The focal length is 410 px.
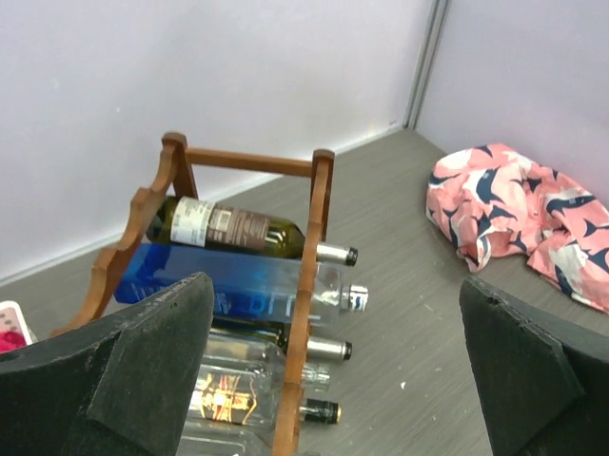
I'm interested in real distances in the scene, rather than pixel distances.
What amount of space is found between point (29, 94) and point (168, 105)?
193 millimetres

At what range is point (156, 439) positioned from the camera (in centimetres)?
10.7

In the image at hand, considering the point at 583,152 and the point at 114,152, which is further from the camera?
the point at 583,152

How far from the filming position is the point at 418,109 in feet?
3.551

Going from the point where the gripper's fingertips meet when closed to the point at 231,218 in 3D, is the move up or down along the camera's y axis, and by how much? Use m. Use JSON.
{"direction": "up", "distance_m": 0.032}

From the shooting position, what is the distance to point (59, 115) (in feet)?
2.076

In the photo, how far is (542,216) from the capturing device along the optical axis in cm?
79.4

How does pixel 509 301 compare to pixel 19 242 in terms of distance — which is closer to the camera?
pixel 509 301

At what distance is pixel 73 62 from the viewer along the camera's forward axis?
0.601m

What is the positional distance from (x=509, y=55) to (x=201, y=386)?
0.842 meters

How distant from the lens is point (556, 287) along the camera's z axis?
73.6cm

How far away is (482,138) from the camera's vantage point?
953 millimetres

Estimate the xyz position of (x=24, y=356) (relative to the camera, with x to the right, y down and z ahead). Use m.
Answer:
(-0.050, 0.023, 0.078)

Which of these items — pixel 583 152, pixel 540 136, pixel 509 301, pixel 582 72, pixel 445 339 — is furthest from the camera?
pixel 540 136

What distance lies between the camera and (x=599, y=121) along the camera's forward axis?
0.719 meters

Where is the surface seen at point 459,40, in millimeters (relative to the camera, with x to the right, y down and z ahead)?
(353, -429, 907)

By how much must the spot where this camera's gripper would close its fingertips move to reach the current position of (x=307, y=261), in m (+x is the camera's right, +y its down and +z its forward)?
(-0.006, 0.019, 0.310)

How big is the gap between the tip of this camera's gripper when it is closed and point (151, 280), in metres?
0.411

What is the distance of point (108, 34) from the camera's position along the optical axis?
0.603m

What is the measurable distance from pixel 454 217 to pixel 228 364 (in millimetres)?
497

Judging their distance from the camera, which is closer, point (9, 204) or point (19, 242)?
point (9, 204)

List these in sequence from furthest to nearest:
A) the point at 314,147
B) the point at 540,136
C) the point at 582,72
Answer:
the point at 314,147 → the point at 540,136 → the point at 582,72

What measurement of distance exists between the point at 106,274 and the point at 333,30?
0.631 metres

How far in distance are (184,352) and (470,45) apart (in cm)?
97.3

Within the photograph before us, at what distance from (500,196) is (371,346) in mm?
378

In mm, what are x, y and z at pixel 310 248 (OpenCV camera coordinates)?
(8, 23, 472)

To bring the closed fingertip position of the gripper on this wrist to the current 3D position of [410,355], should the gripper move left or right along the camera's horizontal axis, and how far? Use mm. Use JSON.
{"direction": "right", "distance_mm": 159}
